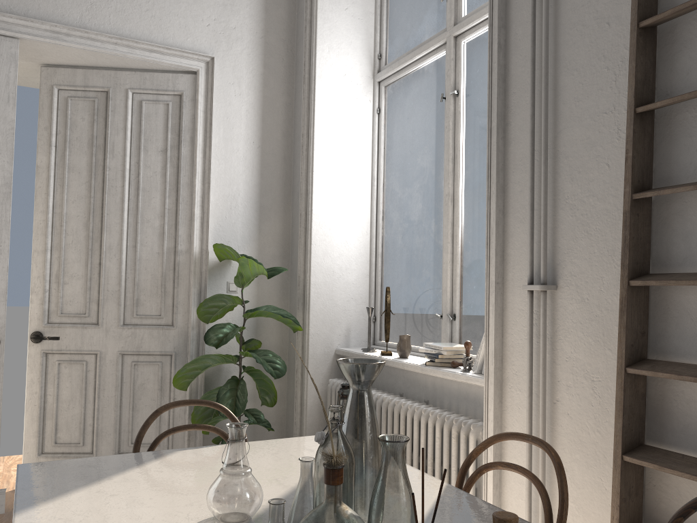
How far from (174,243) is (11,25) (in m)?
1.61

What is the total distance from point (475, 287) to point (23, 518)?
97.3 inches

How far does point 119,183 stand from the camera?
4.07m

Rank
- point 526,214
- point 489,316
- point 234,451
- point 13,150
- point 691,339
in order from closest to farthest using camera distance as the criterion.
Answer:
point 234,451 → point 691,339 → point 526,214 → point 489,316 → point 13,150

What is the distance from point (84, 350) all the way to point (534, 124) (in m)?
3.20

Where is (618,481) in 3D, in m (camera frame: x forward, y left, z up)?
(1.78, -0.79, -0.63)

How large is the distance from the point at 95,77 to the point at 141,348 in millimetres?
1859

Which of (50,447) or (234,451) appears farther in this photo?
(50,447)

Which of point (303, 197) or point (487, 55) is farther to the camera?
point (303, 197)

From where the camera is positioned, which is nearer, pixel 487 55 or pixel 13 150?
pixel 487 55

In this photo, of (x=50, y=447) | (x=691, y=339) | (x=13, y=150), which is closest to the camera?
(x=691, y=339)

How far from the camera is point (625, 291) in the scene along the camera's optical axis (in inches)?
70.3

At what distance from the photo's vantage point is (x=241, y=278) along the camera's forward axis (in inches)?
151

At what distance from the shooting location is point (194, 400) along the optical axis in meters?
2.21

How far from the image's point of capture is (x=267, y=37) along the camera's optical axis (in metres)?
4.38

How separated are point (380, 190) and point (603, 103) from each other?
234cm

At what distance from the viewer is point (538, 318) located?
7.33 ft

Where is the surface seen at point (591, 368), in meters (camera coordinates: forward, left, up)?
(2.01, -0.81, -0.34)

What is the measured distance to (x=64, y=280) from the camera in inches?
159

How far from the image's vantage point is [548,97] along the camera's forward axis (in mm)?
2198

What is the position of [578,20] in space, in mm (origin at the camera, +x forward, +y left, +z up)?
(2122, -810, 864)

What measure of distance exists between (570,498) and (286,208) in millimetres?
2904

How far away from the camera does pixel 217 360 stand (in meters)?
3.83
